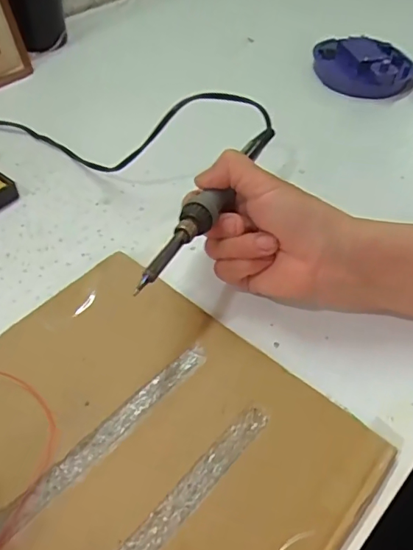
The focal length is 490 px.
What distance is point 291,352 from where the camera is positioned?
320mm

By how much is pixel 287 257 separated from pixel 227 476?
13.4 cm

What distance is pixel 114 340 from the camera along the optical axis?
315 mm

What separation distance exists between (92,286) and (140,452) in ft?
0.40

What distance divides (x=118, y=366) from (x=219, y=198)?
12.7 centimetres

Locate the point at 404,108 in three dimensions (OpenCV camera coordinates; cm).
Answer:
(20.5, -17.3, 52.1)

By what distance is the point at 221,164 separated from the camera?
0.31m

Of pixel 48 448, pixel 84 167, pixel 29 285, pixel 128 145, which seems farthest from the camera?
pixel 128 145

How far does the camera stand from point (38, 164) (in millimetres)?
430

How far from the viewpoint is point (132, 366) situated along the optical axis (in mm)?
306

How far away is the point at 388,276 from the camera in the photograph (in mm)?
304

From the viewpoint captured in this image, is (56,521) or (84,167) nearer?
(56,521)

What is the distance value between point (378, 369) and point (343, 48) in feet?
1.30

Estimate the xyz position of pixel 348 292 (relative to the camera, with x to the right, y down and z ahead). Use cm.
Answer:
(8.9, 1.1, 31.1)

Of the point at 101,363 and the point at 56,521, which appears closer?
the point at 56,521

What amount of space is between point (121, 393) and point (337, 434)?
0.418 ft

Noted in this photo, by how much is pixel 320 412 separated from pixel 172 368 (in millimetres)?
92

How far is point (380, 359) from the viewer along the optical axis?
0.33 m

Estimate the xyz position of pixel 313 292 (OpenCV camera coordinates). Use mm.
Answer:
(67, 11, 313)

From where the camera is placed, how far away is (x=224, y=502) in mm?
253

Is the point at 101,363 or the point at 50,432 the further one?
the point at 101,363

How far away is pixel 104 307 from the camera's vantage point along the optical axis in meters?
0.33

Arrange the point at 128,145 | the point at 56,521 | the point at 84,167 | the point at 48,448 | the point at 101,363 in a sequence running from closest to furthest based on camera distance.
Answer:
the point at 56,521
the point at 48,448
the point at 101,363
the point at 84,167
the point at 128,145
